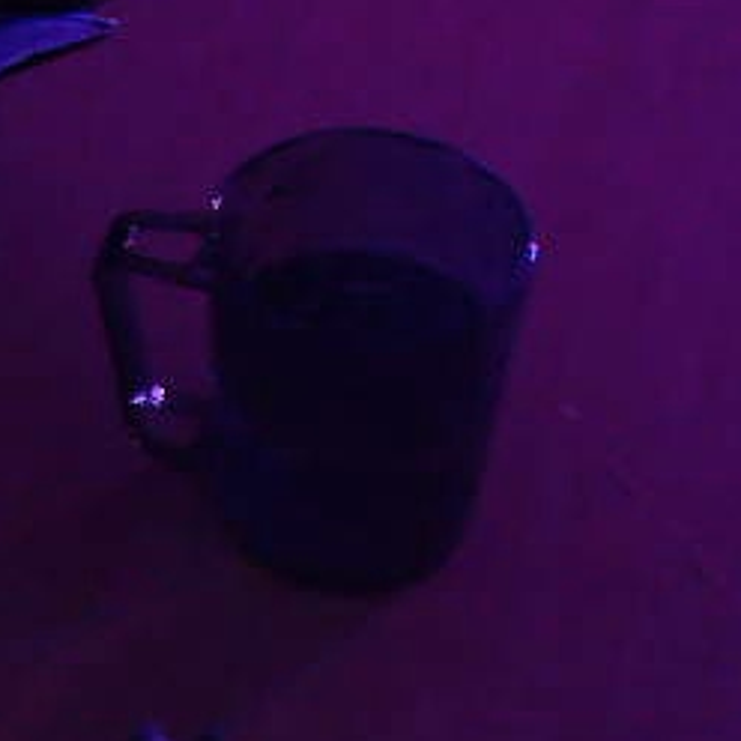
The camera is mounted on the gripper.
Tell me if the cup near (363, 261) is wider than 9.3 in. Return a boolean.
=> false
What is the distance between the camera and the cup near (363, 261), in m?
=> 0.36 m, roughly.
